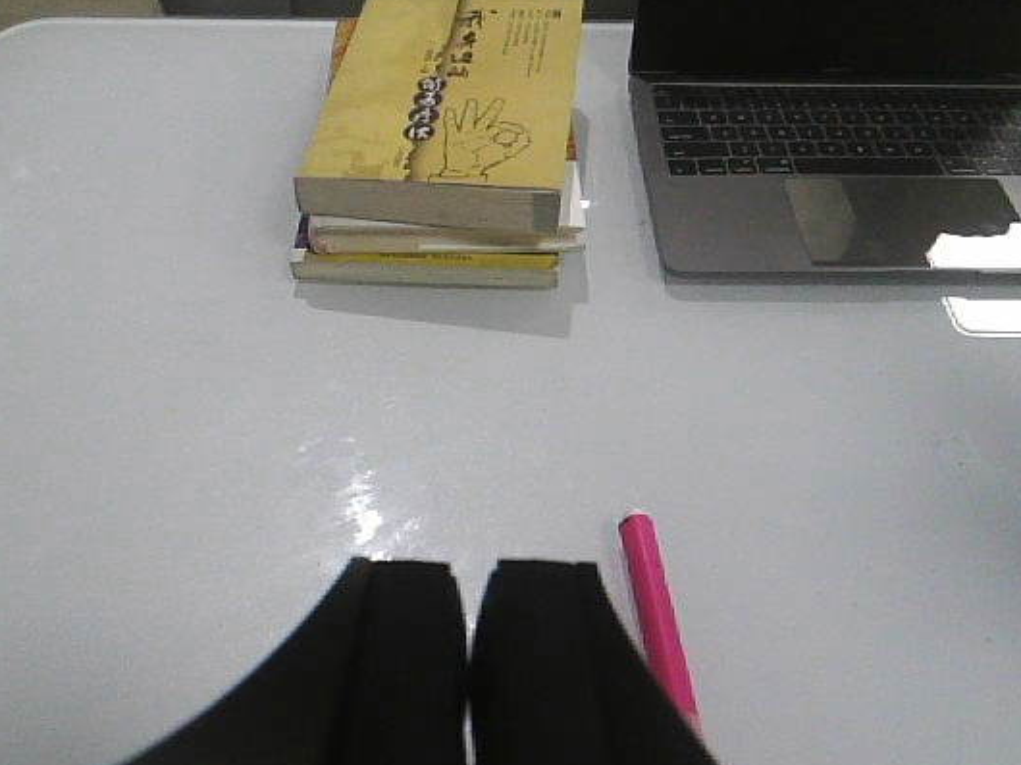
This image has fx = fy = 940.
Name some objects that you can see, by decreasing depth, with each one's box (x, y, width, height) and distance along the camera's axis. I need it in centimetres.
- yellow book: [289, 218, 272, 71]; 53.6 cm
- pink marker: [618, 511, 83, 223]; 38.4 cm

